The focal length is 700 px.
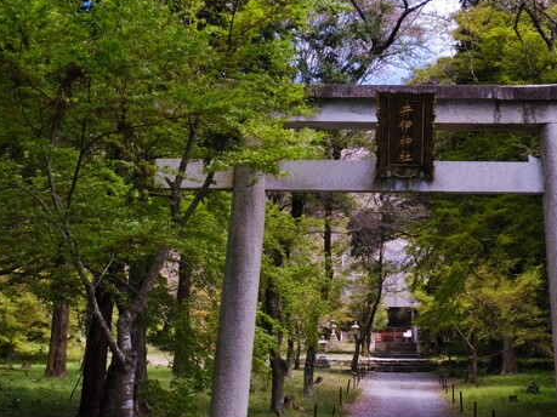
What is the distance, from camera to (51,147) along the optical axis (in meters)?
7.33

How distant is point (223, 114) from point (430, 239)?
921cm

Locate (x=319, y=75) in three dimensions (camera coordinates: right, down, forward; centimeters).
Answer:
(92, -284, 1524)

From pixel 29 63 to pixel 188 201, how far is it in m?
4.63

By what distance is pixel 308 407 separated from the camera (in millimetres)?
20860

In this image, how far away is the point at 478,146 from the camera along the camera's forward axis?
14983 mm

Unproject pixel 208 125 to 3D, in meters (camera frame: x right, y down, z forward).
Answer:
(-0.72, -0.88, 7.82)

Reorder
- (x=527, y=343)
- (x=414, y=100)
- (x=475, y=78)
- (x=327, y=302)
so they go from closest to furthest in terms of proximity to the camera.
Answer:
1. (x=414, y=100)
2. (x=475, y=78)
3. (x=327, y=302)
4. (x=527, y=343)

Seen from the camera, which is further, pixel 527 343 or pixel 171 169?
pixel 527 343

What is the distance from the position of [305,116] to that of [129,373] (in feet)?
13.4

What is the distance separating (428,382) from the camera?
3586 cm

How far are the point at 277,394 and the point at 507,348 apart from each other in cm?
1820

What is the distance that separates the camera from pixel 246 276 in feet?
31.6

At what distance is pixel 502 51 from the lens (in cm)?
1593

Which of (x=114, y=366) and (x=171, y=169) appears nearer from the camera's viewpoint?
(x=171, y=169)

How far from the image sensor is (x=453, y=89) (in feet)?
31.5

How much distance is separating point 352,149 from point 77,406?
9.63 metres

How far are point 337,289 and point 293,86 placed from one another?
1525 cm

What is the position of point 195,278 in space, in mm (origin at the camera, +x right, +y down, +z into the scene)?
(-1572, 1389, 14293)

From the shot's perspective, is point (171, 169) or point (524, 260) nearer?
point (171, 169)

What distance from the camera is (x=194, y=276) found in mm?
14339

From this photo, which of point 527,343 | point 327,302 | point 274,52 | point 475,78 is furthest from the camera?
point 527,343

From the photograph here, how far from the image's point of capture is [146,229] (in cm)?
768
